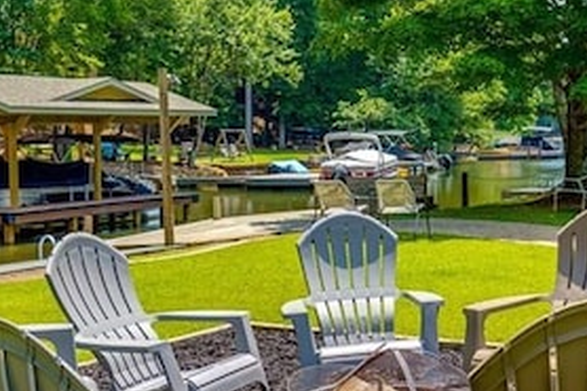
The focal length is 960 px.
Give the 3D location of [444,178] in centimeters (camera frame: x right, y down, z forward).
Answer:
(484, -54, 3051)

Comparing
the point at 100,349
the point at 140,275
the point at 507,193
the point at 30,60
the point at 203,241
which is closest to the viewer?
the point at 100,349

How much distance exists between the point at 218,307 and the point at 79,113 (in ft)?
34.3

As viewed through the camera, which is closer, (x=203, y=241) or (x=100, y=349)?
(x=100, y=349)

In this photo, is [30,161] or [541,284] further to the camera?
[30,161]

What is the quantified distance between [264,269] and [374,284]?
14.5ft

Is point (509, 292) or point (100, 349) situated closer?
point (100, 349)

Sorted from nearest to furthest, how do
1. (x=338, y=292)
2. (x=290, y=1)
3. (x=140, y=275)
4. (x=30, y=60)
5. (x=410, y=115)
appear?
1. (x=338, y=292)
2. (x=140, y=275)
3. (x=30, y=60)
4. (x=410, y=115)
5. (x=290, y=1)

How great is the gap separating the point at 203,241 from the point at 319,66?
3017 centimetres

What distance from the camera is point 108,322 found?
15.5ft

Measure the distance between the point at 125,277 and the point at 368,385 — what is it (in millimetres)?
1645

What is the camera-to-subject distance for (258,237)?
1348 centimetres

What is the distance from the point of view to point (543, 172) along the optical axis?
105 ft

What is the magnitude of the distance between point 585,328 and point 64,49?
2860cm

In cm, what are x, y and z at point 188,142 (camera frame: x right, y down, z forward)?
(-369, -188, 3516)

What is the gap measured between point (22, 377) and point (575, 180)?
13.7 meters

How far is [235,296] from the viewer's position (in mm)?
8388

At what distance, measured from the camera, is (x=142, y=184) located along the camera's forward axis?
20.8m

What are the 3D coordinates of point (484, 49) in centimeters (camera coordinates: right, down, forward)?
(307, -234, 1525)

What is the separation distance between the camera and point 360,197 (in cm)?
1337

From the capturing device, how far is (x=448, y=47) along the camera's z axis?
51.7 ft

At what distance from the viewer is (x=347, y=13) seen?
1630cm

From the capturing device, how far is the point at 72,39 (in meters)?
29.2
